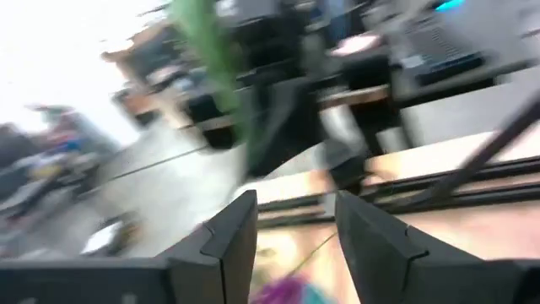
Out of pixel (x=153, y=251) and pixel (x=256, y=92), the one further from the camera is pixel (x=153, y=251).
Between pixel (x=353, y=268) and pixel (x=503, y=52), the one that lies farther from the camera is pixel (x=503, y=52).
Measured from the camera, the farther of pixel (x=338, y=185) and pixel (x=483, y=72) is pixel (x=483, y=72).
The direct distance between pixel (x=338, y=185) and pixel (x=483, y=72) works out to 17.4 in.
